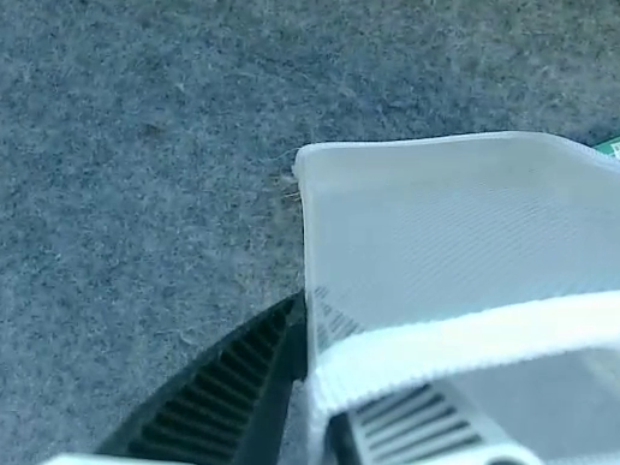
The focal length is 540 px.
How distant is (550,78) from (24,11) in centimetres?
28.7

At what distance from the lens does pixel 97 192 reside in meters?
0.293

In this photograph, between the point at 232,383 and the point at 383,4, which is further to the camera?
the point at 383,4

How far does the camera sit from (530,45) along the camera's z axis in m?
0.278

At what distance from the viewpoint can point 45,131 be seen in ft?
0.979

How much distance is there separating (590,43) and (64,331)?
0.310 m

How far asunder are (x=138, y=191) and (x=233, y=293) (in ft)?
0.245

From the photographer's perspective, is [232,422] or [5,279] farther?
[5,279]

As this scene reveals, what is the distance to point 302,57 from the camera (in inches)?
11.38

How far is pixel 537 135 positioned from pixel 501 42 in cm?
5.3

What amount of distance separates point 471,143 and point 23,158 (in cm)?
23.7

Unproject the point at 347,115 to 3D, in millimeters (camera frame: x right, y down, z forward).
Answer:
(20, -61, 284)

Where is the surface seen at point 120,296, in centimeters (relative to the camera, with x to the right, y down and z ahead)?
(-9.9, 3.3, 28.7)

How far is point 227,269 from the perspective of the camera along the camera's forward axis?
0.283 metres

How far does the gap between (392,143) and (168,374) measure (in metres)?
0.165

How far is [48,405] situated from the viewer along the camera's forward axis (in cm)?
28.5

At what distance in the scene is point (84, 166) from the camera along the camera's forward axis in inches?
11.62

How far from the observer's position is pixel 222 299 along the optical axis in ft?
0.926

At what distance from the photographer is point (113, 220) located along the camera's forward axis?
291mm

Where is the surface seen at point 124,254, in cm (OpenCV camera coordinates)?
(-9.8, 1.1, 28.9)
